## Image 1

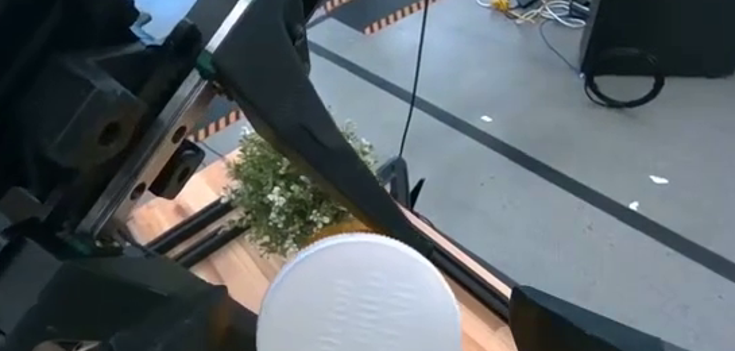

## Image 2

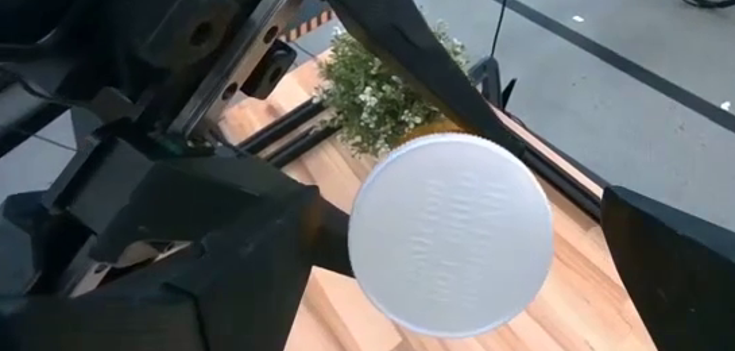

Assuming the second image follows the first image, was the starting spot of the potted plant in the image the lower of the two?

Yes

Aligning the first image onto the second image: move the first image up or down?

Up

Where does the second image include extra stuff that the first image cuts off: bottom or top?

Bottom

